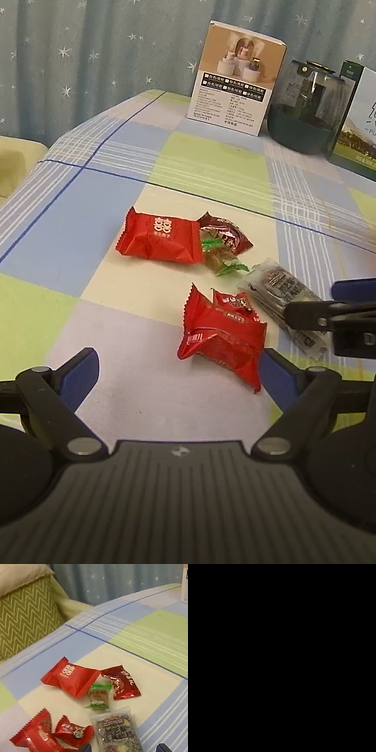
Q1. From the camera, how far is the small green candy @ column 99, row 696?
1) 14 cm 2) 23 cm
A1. 2

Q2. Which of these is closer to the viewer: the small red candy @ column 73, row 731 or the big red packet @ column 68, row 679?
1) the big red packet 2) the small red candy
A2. 2

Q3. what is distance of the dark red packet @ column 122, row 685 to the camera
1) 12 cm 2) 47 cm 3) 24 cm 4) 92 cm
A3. 3

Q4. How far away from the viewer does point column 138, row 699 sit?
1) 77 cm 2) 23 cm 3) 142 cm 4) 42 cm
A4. 2

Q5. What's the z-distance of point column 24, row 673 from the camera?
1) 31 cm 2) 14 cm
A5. 1

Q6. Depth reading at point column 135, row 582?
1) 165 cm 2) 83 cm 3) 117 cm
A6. 2

